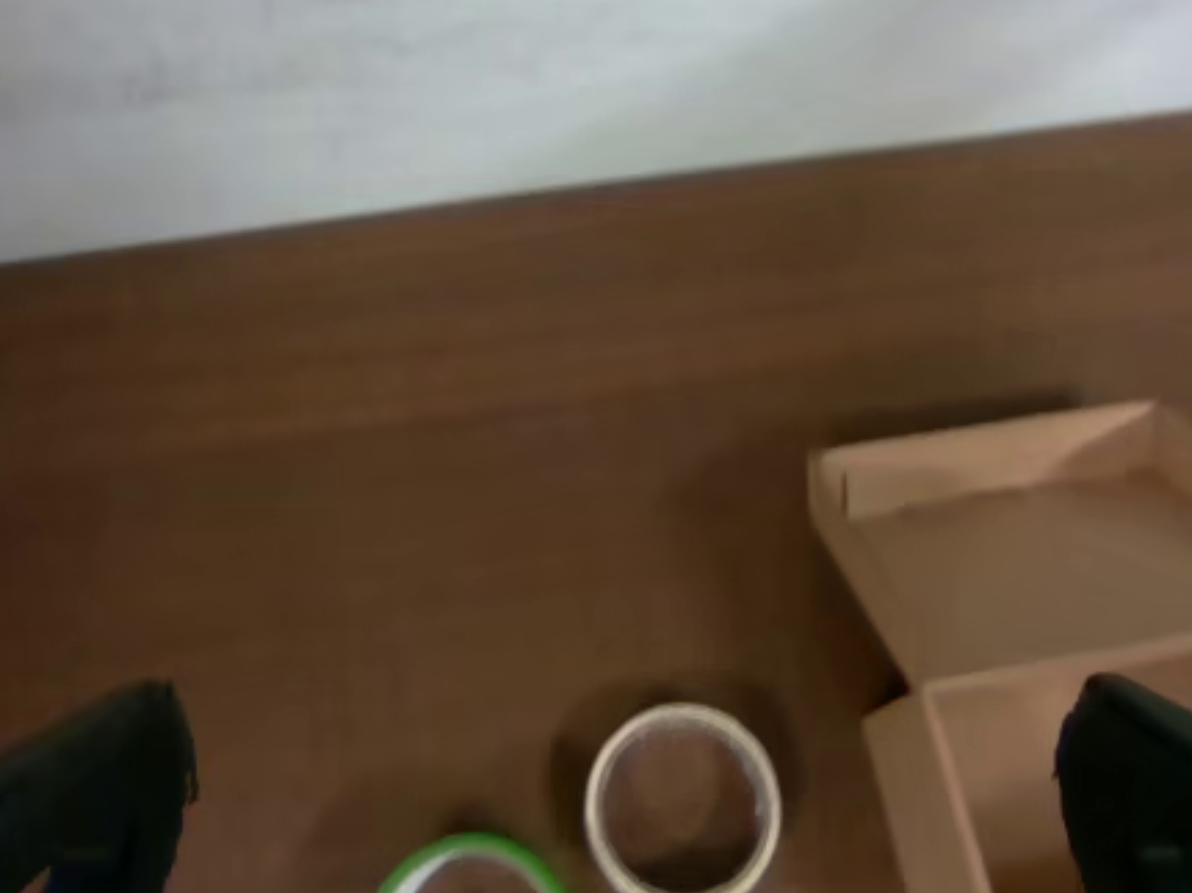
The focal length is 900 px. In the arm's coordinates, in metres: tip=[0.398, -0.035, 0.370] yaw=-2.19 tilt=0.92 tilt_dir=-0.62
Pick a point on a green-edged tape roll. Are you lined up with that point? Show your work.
Green-edged tape roll: pixel (463, 847)
Where the gripper would land if lowered straight down: (638, 825)
Offset right in the picture ≈ -0.076 m
Offset up in the picture ≈ -0.011 m
Picture right, in the arm's axes = (cos(yaw), sin(yaw)) = (cos(-2.19), sin(-2.19)) = (-0.580, -0.814)
Picture up, in the arm's axes = (-sin(yaw), cos(yaw)) = (0.814, -0.580)
Move = offset right × picture right + offset up × picture up = -0.076 × (-0.580, -0.814) + (-0.011) × (0.814, -0.580) = (0.035, 0.068) m
New position = tip + move = (0.398, -0.035) + (0.035, 0.068) = (0.433, 0.033) m
Distance to move = √(0.035² + 0.068²) = 0.076 m
Lined up (within 0.02 m)? 0.076 ≥ 0.02, so no
